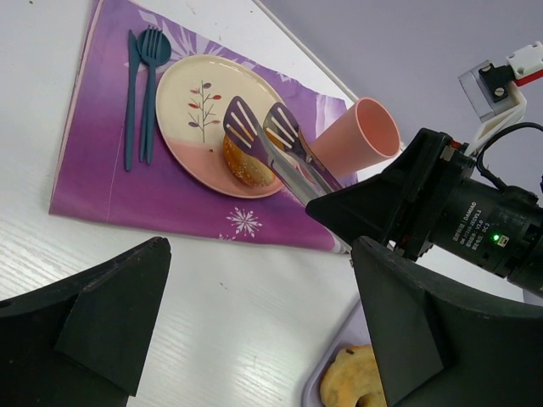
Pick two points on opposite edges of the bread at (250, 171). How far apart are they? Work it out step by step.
Real size ≈ 7.0 cm
Edge pixels: (223, 150), (268, 185)
Size in the image = sqrt((268 - 223)^2 + (185 - 150)^2) = 57 px
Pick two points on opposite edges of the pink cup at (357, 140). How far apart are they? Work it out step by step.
Real size ≈ 7.5 cm
Edge pixels: (338, 119), (378, 162)
Size in the image = sqrt((378 - 338)^2 + (162 - 119)^2) = 59 px
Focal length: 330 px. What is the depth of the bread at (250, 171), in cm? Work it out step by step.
Depth = focal length * real size / size in the image = 330 * 7.0 / 57 = 40.5 cm
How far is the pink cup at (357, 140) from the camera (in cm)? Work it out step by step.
Depth = focal length * real size / size in the image = 330 * 7.5 / 59 = 41.9 cm
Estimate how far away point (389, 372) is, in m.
0.109
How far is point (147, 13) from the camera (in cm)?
42.1
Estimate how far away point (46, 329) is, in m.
0.069
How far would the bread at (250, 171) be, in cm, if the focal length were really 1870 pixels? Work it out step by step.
Depth = focal length * real size / size in the image = 1870 * 7.0 / 57 = 229.6 cm
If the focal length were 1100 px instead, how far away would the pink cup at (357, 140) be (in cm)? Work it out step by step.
Depth = focal length * real size / size in the image = 1100 * 7.5 / 59 = 139.8 cm
